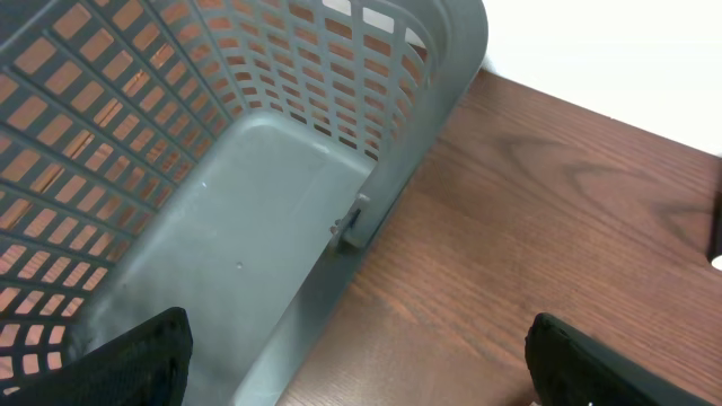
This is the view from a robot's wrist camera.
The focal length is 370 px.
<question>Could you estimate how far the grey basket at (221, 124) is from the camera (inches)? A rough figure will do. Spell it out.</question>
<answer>Eighteen inches.</answer>
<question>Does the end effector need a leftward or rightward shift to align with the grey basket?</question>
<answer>Left.</answer>
